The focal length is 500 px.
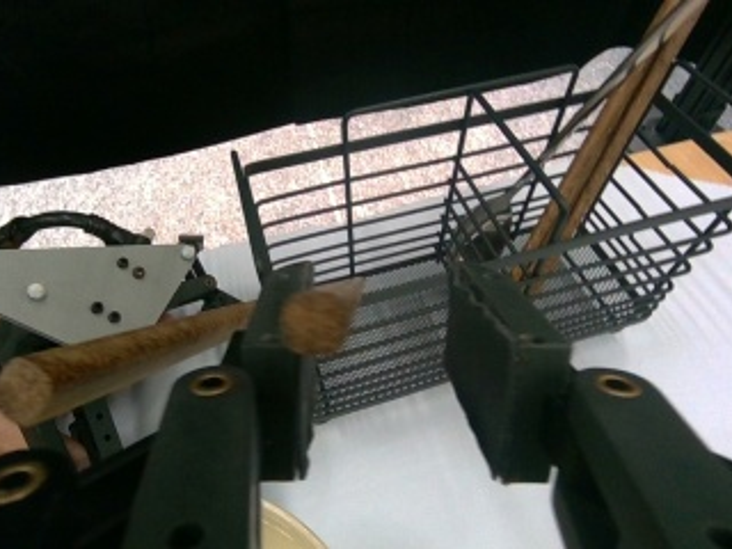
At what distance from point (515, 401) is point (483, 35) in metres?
1.20

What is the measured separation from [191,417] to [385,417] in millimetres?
232

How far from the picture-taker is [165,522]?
0.151ft

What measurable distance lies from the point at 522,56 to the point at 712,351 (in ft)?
3.52

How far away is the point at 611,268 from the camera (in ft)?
1.01

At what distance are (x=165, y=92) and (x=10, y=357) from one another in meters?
0.89

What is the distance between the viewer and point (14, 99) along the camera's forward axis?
0.86 m

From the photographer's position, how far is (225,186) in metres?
1.31

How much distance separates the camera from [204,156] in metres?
1.38

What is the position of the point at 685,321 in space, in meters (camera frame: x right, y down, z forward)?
(0.200, 0.030, 0.323)

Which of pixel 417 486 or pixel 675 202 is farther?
pixel 675 202

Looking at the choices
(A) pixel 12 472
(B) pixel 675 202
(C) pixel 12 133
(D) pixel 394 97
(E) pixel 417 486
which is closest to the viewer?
(A) pixel 12 472

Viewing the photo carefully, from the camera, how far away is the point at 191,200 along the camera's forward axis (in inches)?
50.33

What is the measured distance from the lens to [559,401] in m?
0.07

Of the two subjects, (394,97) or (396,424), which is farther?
(394,97)

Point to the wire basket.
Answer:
[540, 207]

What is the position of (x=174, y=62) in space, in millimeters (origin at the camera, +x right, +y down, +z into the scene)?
(-359, -398, 910)

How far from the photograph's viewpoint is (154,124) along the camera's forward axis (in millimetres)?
1004
